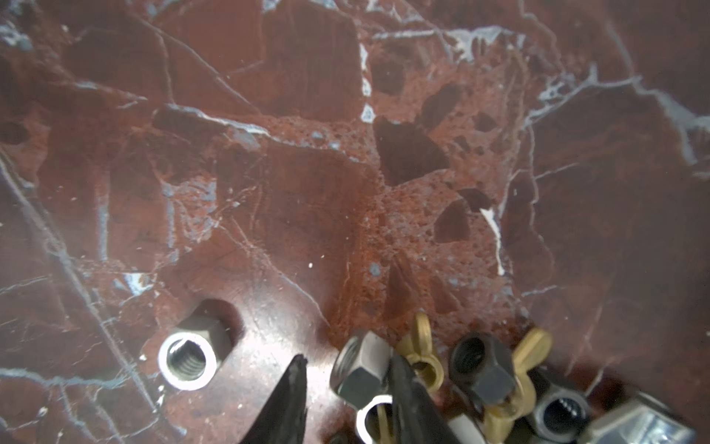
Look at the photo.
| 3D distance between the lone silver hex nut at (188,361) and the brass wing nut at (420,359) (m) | 0.097 |
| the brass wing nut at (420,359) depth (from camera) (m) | 0.097 |
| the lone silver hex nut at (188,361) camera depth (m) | 0.107 |
